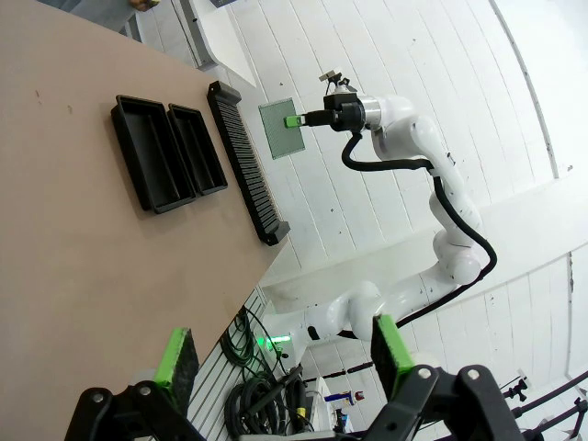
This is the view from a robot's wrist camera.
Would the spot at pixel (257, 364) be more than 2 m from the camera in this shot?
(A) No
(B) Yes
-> A
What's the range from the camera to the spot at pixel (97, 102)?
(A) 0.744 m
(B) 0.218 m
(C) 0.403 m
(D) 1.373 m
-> C
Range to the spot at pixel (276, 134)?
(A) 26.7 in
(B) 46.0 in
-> A
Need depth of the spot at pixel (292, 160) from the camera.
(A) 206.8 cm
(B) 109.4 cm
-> A
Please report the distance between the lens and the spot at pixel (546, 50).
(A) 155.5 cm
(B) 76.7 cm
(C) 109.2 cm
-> A
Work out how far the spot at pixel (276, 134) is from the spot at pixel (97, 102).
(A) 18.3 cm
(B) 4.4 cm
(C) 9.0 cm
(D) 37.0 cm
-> D
